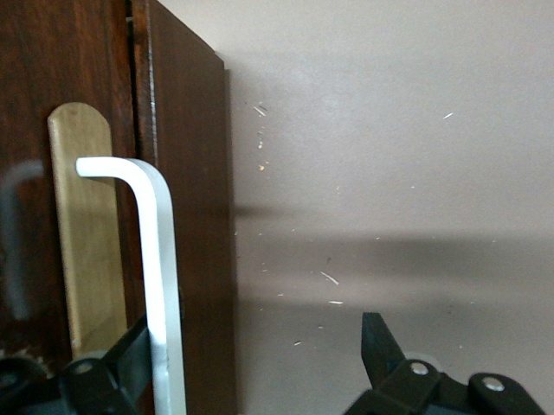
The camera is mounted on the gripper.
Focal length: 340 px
the surface at [158, 286] to the surface at [214, 46] straight line - 214 mm.
the surface at [158, 286] vs the surface at [471, 125] nearer - The surface at [158, 286].
the surface at [375, 178] z distance from camera - 253 mm.
range offset the surface at [334, 16] behind the surface at [110, 20] - 94 mm.
distance from camera to the surface at [214, 46] - 266 mm.
range to the surface at [363, 75] - 245 mm.
